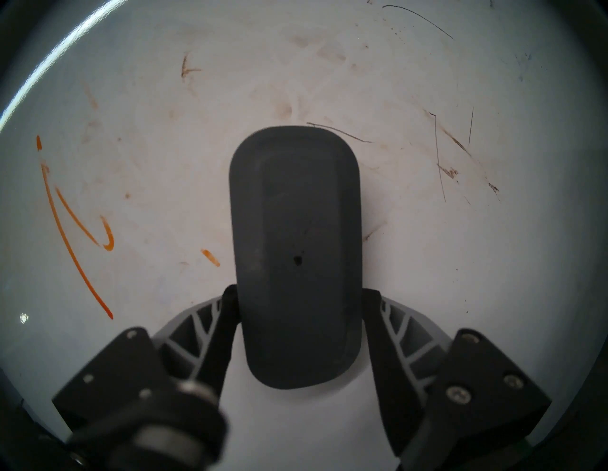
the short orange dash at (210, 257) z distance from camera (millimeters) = 116
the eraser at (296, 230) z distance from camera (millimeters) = 96
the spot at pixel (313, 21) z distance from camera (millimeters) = 111
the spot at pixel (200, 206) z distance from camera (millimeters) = 112
